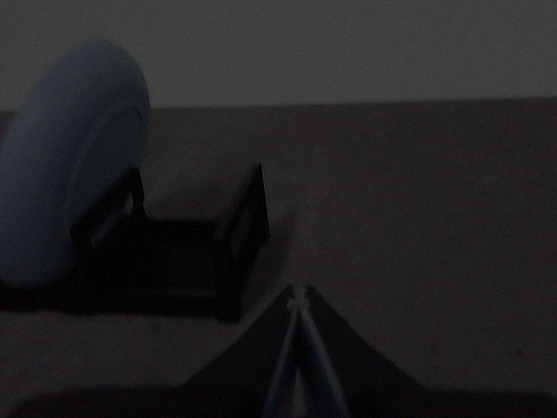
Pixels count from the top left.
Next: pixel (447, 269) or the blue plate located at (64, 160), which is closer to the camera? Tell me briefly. The blue plate located at (64, 160) is nearer.
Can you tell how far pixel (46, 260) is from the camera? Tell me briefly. Approximately 13.1 inches.
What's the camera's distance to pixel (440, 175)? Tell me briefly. Approximately 20.4 inches.
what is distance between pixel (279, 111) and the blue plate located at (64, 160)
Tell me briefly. That's roughly 19.4 inches.
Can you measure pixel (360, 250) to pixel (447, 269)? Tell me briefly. Estimated: 2.9 inches.
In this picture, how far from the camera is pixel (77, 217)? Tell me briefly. It's 13.6 inches away.
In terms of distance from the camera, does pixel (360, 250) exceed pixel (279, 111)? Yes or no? No.
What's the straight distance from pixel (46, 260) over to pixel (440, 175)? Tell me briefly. 15.5 inches or so.
